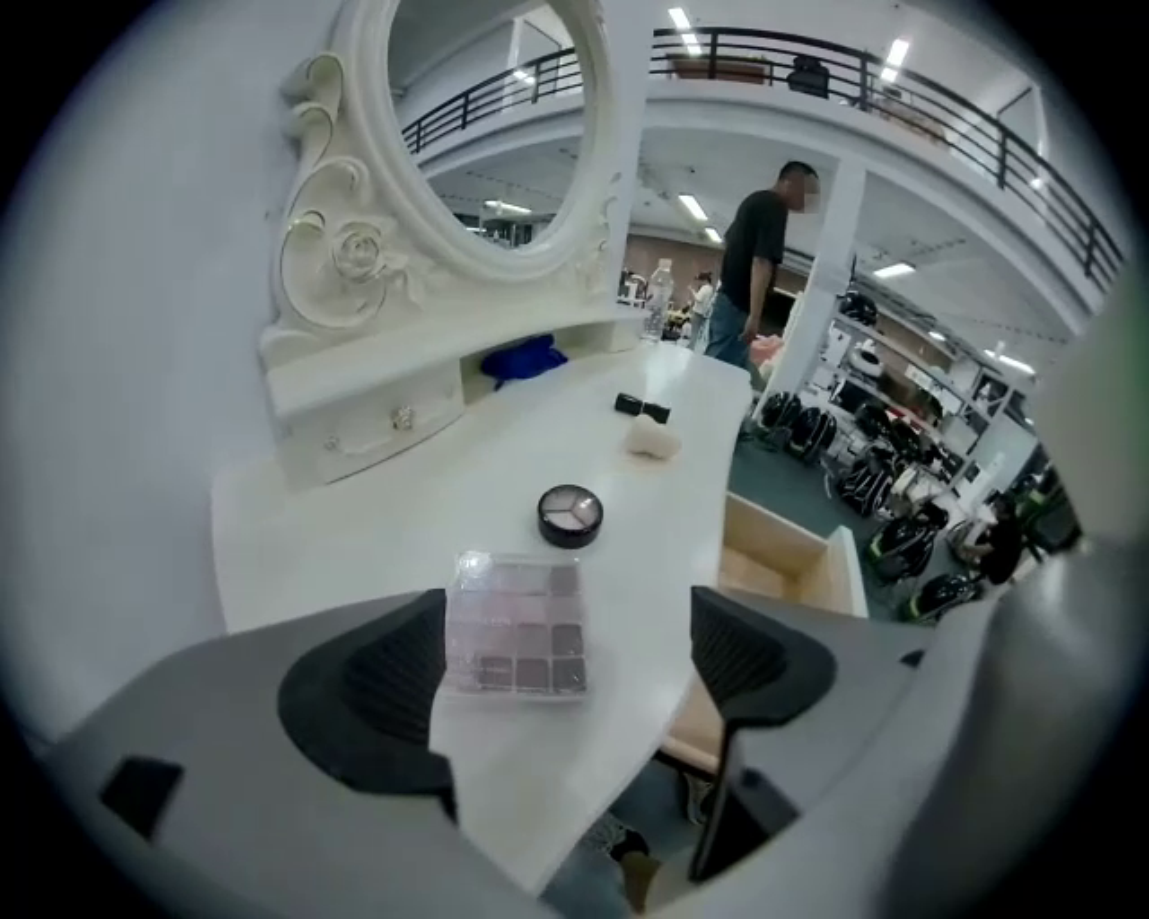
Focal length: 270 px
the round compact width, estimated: 0.047 m.
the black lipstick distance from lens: 0.348 m.
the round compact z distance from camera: 0.192 m.
